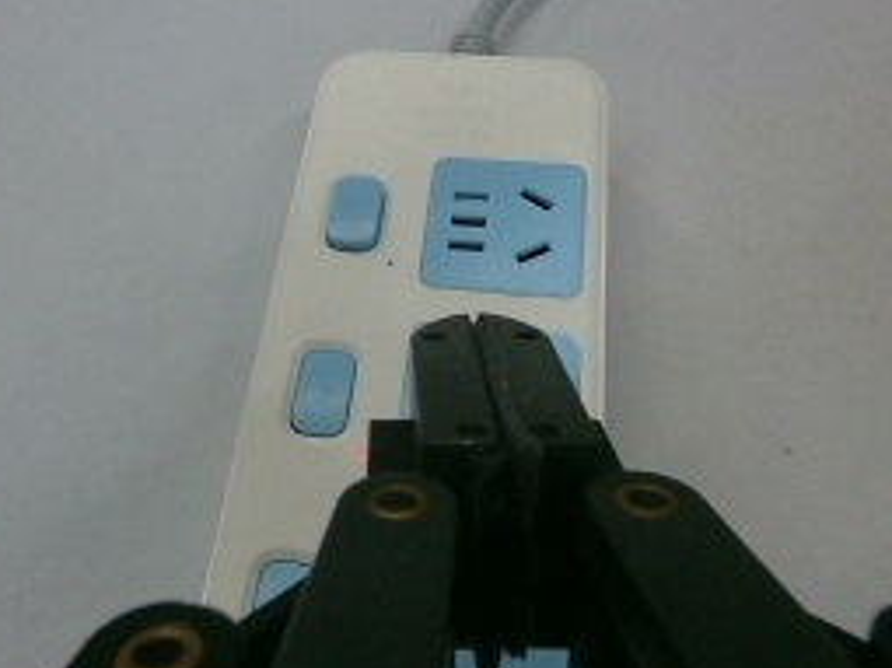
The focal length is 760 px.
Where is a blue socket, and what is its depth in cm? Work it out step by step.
Location: (505, 229)
Edge pixels: (430, 223), (587, 232)
Apparent size = √((587 - 430)² + (232 - 223)²) = 157 px
Actual size ≈ 3.4 cm
Depth = focal length · actual size / apparent size = 760 · 3.4 / 157 = 16.5 cm
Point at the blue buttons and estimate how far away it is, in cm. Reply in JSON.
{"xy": [351, 218], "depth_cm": 16.8}
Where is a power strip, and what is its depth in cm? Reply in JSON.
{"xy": [442, 274], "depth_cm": 16.1}
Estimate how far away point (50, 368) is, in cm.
19.1
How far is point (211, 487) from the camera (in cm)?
17.5
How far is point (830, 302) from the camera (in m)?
0.18
